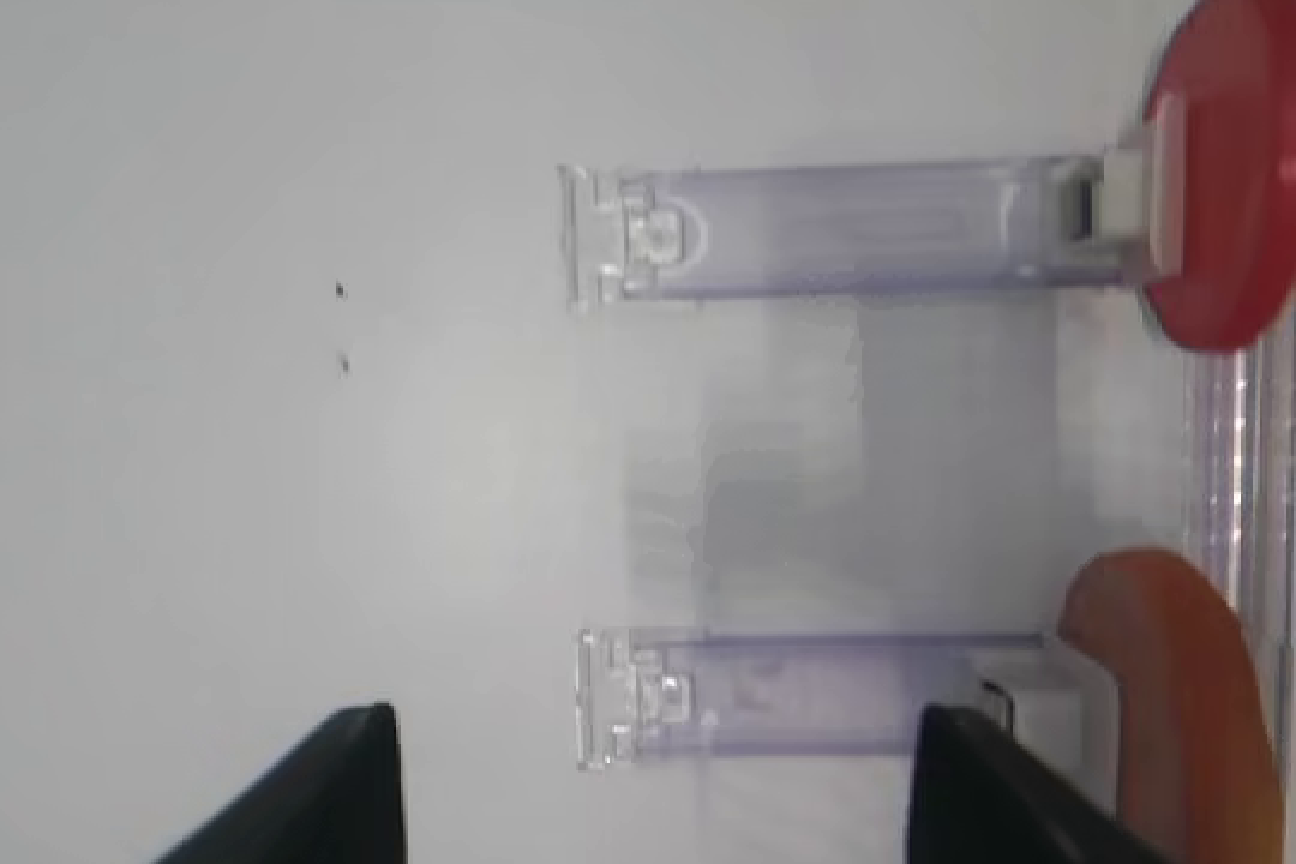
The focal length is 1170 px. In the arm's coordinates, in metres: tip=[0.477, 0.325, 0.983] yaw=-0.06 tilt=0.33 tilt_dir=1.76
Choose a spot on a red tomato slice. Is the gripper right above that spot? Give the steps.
Red tomato slice: pixel (1234, 159)
Spot straight below the gripper: (706, 536)
Offset right in the picture ≈ 0.114 m
Offset up in the picture ≈ 0.087 m
Picture right, in the arm's axes = (cos(yaw), sin(yaw)) = (cos(-0.06), sin(-0.06)) = (0.998, -0.060)
Picture up, in the arm's axes = (-sin(yaw), cos(yaw)) = (0.060, 0.998)
Move = offset right · picture right + offset up · picture up = 0.114 · (0.998, -0.060) + 0.087 · (0.060, 0.998) = (0.119, 0.080) m
Goal = tip + move = (0.477, 0.325) + (0.119, 0.080) = (0.596, 0.405) m
Distance to move = √(0.119² + 0.080²) = 0.143 m
Lined up (within 0.02 m)? 0.143 ≥ 0.02, so no
